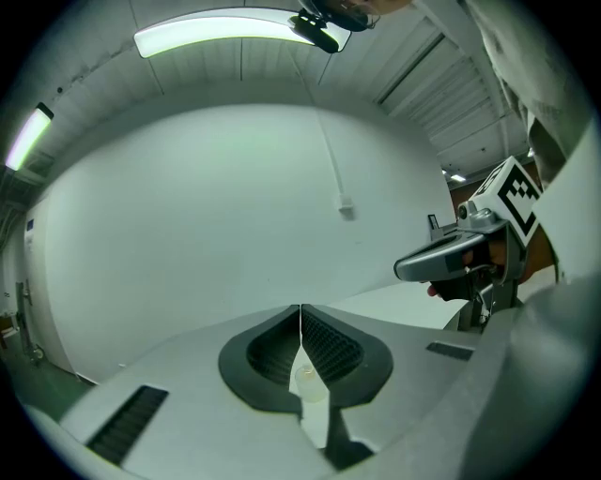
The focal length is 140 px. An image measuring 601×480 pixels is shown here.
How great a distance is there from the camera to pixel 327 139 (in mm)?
884

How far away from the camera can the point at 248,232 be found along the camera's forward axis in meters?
0.690

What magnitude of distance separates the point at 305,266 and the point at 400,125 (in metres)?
2.004

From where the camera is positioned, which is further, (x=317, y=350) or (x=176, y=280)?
(x=176, y=280)

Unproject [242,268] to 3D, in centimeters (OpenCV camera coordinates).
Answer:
(-28.9, 14.8, 66.5)

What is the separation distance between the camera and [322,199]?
0.819 meters

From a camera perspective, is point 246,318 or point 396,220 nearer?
point 246,318

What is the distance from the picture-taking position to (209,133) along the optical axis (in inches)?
26.38

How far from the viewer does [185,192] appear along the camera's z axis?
0.612m

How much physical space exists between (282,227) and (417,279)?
0.660 metres

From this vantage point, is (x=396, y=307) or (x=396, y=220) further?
(x=396, y=220)

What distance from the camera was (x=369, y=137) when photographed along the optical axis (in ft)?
3.337

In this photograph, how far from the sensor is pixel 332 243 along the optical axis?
0.809 metres

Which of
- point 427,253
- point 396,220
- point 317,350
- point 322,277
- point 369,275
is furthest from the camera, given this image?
point 396,220

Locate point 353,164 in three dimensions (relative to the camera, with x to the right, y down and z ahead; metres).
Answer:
(0.378, -0.538, 0.919)

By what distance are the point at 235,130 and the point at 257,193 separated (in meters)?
0.476

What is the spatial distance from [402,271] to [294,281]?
0.632 meters

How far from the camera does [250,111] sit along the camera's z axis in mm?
754

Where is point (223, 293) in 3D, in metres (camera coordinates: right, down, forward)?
(-0.382, 0.274, 0.626)

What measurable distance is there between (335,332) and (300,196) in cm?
77.4

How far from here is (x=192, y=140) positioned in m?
0.637

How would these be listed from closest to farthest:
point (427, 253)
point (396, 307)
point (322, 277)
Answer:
point (427, 253) < point (396, 307) < point (322, 277)

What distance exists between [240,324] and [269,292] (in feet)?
0.753
